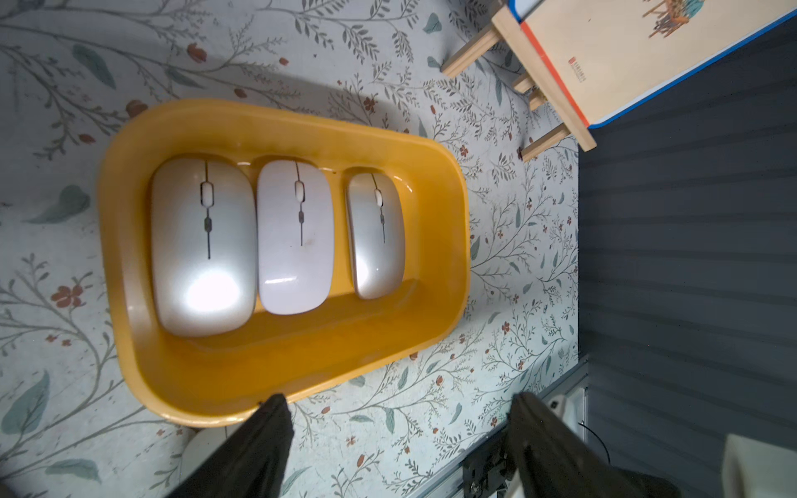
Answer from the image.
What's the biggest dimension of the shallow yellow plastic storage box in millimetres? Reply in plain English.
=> I'd guess 239 millimeters.
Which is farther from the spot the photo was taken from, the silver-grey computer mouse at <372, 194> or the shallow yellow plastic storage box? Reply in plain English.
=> The more distant is the silver-grey computer mouse.
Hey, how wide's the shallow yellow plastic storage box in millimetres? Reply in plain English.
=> Approximately 160 millimeters.
